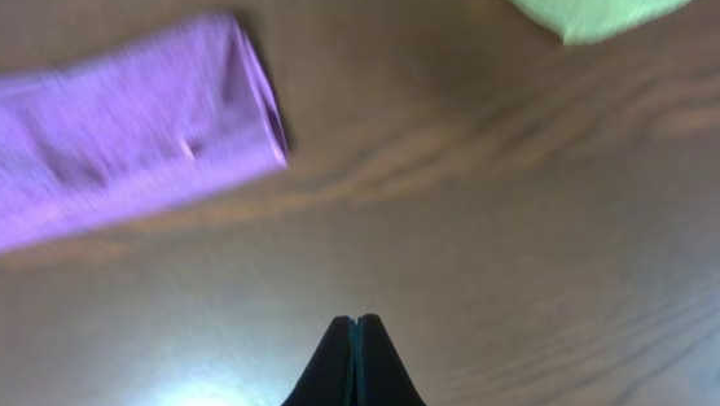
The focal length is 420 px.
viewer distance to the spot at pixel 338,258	0.289m
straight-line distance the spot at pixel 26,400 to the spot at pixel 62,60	0.230m
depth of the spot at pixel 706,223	0.303m
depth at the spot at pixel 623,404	0.294m
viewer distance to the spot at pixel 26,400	0.274m
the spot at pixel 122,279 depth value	0.280m
